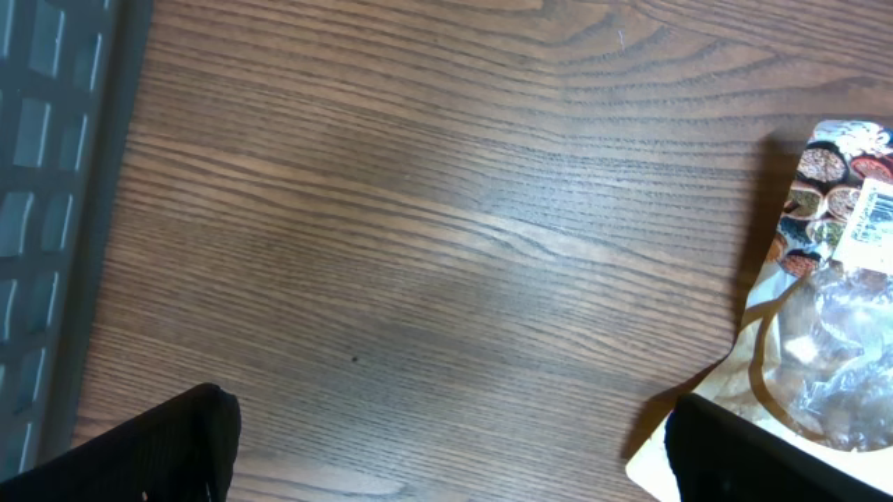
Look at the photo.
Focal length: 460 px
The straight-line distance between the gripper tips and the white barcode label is 22.1 cm.
